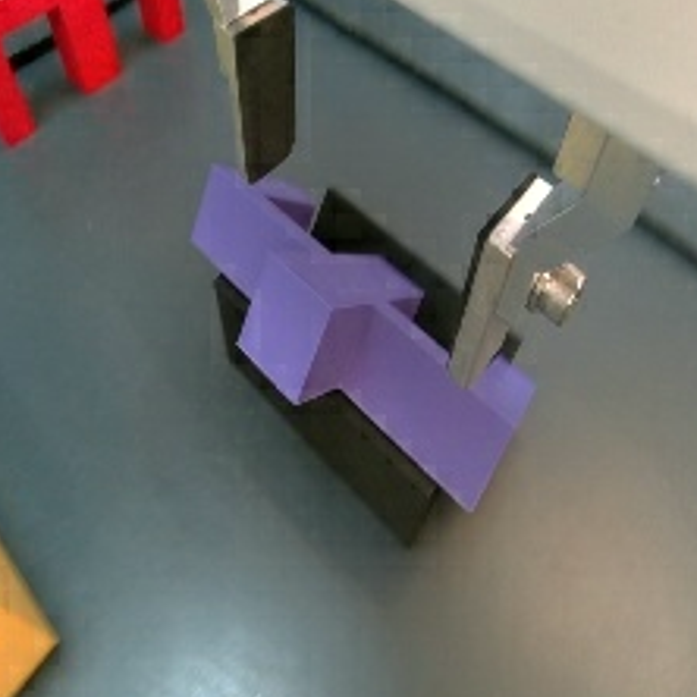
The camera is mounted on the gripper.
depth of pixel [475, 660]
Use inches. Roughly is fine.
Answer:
The camera is 8 in from pixel [475, 660].
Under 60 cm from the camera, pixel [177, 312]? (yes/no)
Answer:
yes
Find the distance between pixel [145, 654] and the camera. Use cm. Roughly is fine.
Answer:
Pixel [145, 654] sits about 20 cm away.
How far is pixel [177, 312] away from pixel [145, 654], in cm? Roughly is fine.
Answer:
Roughly 14 cm.
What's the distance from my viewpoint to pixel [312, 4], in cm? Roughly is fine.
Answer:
The depth is 42 cm.
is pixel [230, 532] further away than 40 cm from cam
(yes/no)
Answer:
no
